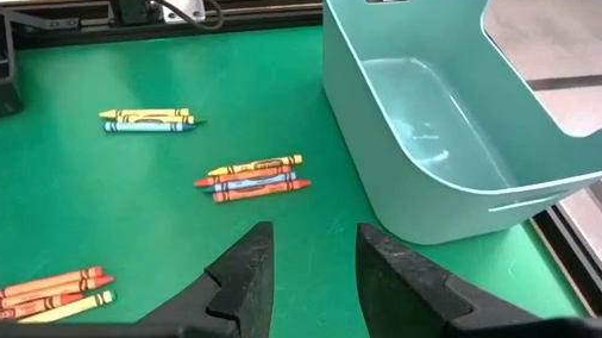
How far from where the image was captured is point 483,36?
42.4 cm

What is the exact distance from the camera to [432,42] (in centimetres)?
47.5

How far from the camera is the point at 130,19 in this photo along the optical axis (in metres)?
0.460

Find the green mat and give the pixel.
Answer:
(252,231)

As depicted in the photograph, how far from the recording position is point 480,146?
42.3 cm

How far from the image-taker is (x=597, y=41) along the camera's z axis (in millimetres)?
2169

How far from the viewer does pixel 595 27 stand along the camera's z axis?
7.350 ft

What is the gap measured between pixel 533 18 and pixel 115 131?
2.504 m

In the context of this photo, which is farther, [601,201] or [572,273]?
[601,201]

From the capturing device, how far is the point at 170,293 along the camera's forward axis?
303 mm

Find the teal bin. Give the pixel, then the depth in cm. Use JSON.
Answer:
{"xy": [444, 108], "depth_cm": 45.5}

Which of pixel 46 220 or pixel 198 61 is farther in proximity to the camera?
pixel 198 61

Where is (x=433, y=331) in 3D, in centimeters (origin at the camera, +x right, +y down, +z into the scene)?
(2.2, 2.7, 6.5)

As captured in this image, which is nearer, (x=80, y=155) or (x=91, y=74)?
(x=80, y=155)

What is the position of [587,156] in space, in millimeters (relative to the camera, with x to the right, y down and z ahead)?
(228, -10, 318)

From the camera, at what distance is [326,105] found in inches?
17.48

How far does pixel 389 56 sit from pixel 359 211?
223 mm

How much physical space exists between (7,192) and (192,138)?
0.173 metres

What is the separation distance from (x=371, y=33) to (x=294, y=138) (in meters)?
0.161
